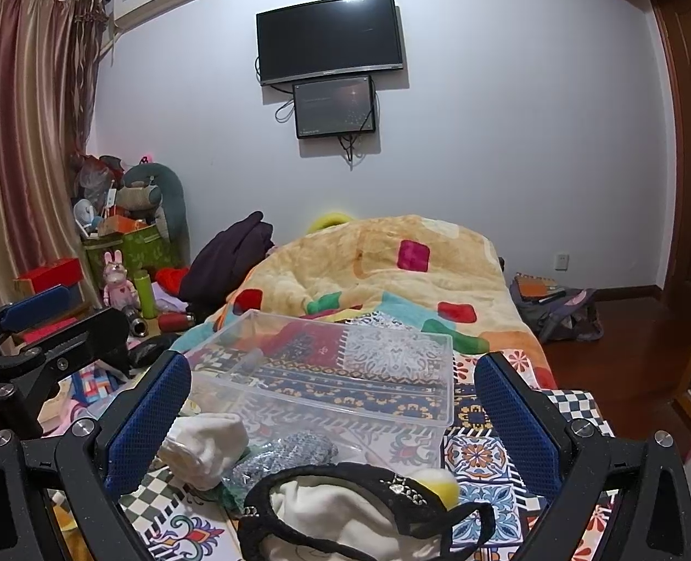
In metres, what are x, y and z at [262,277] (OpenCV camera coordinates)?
(-0.230, -0.008, 0.922)

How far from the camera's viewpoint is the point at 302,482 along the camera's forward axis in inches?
7.30

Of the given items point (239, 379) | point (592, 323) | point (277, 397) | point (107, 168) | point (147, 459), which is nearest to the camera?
point (147, 459)

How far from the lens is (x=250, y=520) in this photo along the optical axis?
0.15 meters

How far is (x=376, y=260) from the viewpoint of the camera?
2.947 feet

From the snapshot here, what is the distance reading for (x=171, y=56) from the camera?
1.52 meters

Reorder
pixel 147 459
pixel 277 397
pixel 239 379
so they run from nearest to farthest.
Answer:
pixel 147 459 → pixel 277 397 → pixel 239 379

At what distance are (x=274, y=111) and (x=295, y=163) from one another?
30.6 centimetres

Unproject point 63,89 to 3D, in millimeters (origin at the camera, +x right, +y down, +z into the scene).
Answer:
(-1755, -1174, 1299)

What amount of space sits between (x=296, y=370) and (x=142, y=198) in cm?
173.6

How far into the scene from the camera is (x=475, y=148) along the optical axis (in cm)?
150.8

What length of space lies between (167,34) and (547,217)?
97.69 inches

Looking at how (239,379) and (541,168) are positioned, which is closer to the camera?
(239,379)

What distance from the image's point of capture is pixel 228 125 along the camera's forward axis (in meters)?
1.65

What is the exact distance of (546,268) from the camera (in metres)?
1.66

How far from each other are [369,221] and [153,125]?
5.331 feet

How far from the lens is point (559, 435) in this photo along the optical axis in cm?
6.5

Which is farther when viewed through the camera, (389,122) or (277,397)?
(389,122)

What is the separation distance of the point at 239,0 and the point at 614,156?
2.29 metres

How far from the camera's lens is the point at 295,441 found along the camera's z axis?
0.23m

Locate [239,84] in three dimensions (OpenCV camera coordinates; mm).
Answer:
(-568, -1060, 1554)

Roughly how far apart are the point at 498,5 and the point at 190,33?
69.09 inches
